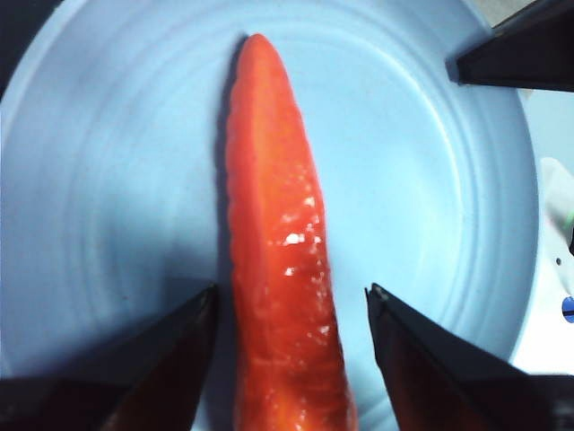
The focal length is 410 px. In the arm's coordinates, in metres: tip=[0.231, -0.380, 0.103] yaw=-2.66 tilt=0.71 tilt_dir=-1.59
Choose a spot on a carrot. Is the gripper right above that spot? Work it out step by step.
Carrot: pixel (279, 233)
Going straight down, the gripper lands at: (293, 298)
Offset right in the picture ≈ -0.011 m
Offset up in the picture ≈ 0.018 m
Picture right, in the arm's axes = (cos(yaw), sin(yaw)) = (cos(-2.66), sin(-2.66)) = (-0.886, -0.463)
Picture up, in the arm's axes = (-sin(yaw), cos(yaw)) = (0.463, -0.886)
Move = offset right × picture right + offset up × picture up = -0.011 × (-0.886, -0.463) + 0.018 × (0.463, -0.886) = (0.018, -0.011) m
Target = tip + move = (0.231, -0.380) + (0.018, -0.011) = (0.249, -0.391) m
Distance to move = √(0.018² + (-0.011)²) = 0.021 m
Lined up (within 0.02 m)? 0.021 ≥ 0.02, so no
